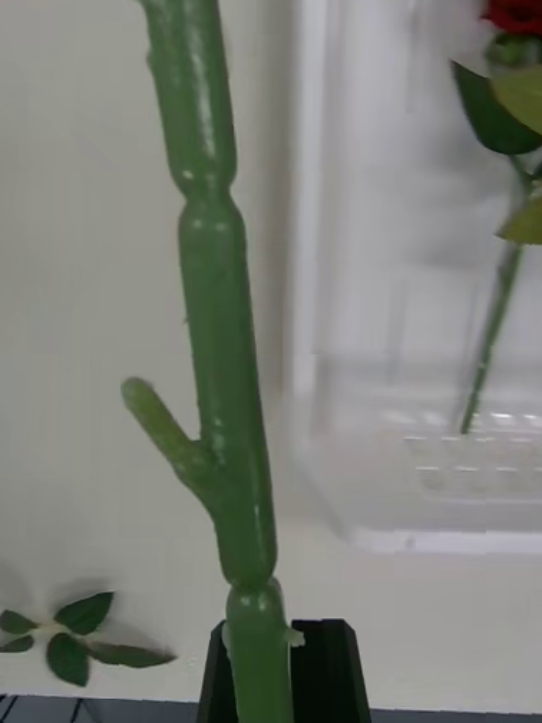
viewer distance to the surface at x=432, y=218:
36.4 cm
more remote of the surface at x=425, y=558 and the surface at x=515, y=158:
the surface at x=425, y=558
the surface at x=66, y=108 → the surface at x=481, y=185 length:
26.9 cm
the surface at x=489, y=487 distance from lens:
34.5 cm
distance from camera to the surface at x=481, y=185:
35.6 cm
the surface at x=81, y=211 distance from viewpoint:
37.4 cm
measured depth of the surface at x=66, y=108:
35.6 cm
3D dist the surface at x=515, y=158 to the surface at x=432, y=218:
6.1 cm
